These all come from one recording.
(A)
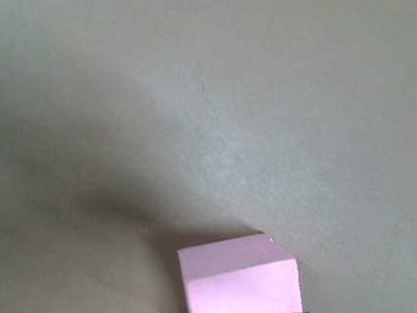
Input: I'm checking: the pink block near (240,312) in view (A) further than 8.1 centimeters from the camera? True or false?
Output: true
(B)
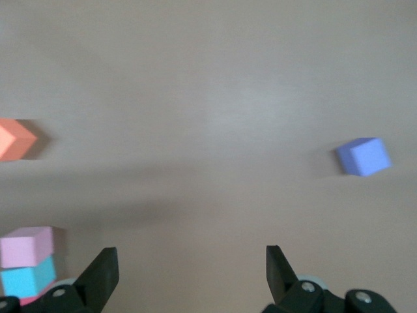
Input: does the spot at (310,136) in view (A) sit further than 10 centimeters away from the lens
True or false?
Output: true
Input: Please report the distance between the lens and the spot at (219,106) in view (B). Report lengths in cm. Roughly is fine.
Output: 52 centimeters
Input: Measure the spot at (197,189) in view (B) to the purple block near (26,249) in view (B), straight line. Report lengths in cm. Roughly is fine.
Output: 35 centimeters
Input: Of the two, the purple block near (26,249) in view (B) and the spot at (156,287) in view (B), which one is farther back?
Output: the spot at (156,287) in view (B)
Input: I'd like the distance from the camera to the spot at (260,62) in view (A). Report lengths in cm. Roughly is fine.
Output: 26 centimeters
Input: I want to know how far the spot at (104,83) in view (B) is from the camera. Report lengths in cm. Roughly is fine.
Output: 51 centimeters
